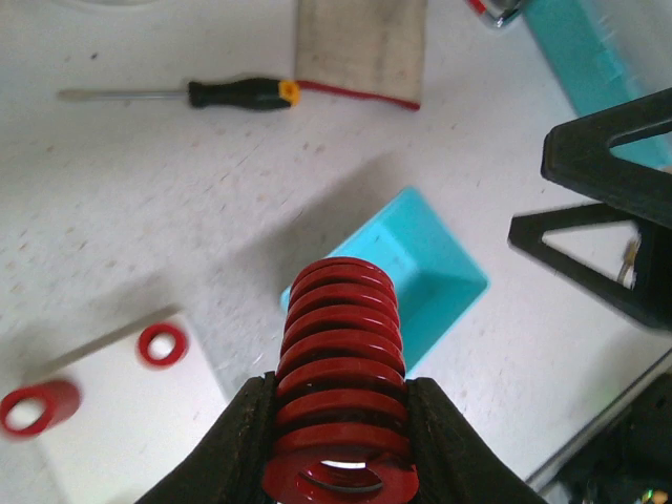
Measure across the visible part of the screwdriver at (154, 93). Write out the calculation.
Physical size ≈ 20.0 cm
Edge pixels: (57, 93), (299, 93)
Apparent size = 299 - 57 = 242 px
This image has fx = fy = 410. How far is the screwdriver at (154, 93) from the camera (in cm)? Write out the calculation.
Depth = focal length · physical size / apparent size = 410 · 20.0 / 242 = 33.9 cm
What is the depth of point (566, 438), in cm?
41.6
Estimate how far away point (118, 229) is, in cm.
32.8
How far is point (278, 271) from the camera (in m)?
0.360
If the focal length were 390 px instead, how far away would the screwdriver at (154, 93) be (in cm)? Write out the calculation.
Depth = focal length · physical size / apparent size = 390 · 20.0 / 242 = 32.2 cm
